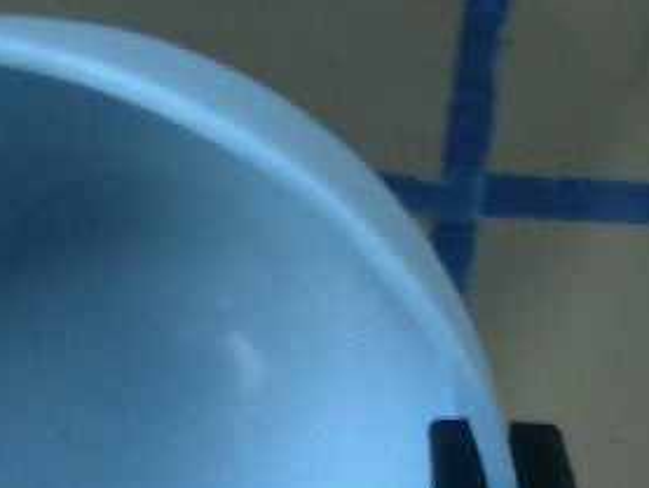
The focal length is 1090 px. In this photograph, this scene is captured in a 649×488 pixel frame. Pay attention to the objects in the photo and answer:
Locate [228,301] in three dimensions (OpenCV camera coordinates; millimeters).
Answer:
(-18, 11, 206)

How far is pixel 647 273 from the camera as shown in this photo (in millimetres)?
247

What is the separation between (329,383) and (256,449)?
0.020 metres

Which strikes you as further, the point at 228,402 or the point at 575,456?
the point at 575,456

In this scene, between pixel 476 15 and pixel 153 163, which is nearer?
pixel 153 163

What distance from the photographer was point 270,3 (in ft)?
0.736

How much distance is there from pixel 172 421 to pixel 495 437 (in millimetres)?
84

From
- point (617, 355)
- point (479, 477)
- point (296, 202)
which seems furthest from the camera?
point (617, 355)

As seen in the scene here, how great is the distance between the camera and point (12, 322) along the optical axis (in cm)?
20.9

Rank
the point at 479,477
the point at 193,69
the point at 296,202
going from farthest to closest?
the point at 296,202
the point at 193,69
the point at 479,477

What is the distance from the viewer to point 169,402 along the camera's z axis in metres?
0.212

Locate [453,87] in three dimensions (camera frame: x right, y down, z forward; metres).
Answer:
(0.028, -0.034, 0.231)

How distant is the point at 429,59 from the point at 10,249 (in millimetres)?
93

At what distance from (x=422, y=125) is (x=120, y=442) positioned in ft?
0.294

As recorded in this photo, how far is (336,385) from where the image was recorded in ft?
0.656

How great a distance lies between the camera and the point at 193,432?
21.1cm

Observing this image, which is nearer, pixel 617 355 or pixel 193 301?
pixel 193 301

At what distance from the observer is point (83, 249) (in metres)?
0.207

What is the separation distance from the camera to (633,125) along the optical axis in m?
0.235

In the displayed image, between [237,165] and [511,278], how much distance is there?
0.271ft

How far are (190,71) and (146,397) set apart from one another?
72 millimetres

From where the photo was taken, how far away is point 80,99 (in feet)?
0.607

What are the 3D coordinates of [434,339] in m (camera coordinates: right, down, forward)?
(0.016, 0.014, 0.158)
